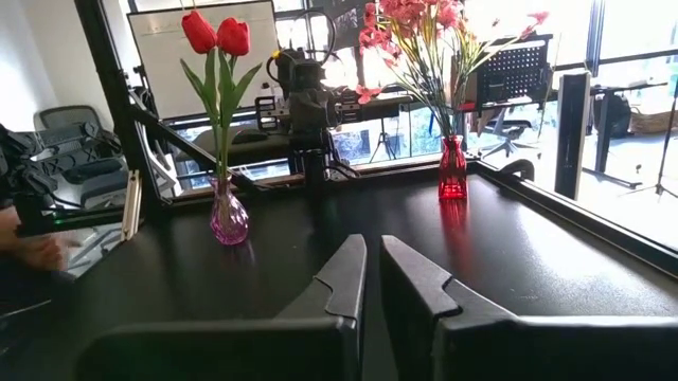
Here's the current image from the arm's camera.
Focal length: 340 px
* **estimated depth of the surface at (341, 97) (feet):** 2
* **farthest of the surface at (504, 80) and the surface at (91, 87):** surface at (91, 87)
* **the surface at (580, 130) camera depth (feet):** 7
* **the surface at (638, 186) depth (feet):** 9
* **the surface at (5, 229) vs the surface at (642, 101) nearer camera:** surface at (5, 229)
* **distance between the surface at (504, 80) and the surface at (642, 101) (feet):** 8
